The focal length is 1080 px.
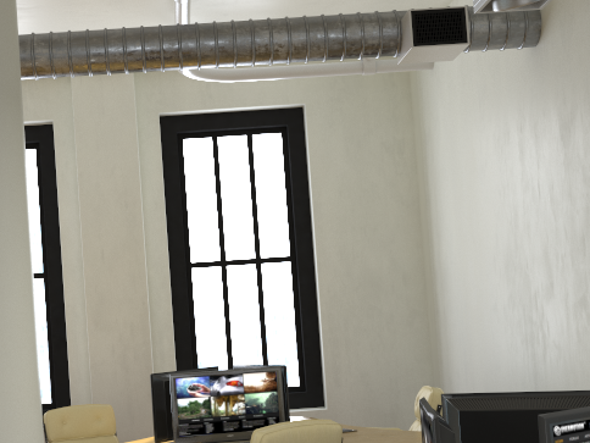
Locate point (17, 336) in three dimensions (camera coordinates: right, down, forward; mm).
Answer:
(-1302, 536, 4960)

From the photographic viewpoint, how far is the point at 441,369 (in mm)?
11344

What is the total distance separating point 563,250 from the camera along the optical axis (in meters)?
7.73

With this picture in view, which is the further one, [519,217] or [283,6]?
[283,6]

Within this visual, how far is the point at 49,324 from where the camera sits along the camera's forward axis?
1168cm

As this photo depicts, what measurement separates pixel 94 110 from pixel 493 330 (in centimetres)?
479

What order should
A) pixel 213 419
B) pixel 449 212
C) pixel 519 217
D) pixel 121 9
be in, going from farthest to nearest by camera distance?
pixel 449 212
pixel 121 9
pixel 519 217
pixel 213 419

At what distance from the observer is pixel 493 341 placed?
9497 millimetres

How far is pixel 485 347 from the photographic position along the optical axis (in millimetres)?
9724

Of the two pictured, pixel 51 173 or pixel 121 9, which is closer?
pixel 121 9

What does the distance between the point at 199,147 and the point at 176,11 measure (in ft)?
36.6

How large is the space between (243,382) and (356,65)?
14.3 ft

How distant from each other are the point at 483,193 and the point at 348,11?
2.17m

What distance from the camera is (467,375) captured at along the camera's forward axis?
10.4 m

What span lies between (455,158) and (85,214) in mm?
3845

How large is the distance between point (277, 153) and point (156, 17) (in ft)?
33.6

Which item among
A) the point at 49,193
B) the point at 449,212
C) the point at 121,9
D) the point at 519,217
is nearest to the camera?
the point at 519,217

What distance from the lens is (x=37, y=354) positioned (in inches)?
201

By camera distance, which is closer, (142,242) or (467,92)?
(467,92)

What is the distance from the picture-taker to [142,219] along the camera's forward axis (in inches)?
448

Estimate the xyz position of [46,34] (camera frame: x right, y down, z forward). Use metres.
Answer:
(-1.76, -1.32, 7.62)

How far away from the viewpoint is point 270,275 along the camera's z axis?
1975 cm

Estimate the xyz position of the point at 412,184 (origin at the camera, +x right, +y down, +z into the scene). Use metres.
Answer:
(1.26, -0.39, 11.97)
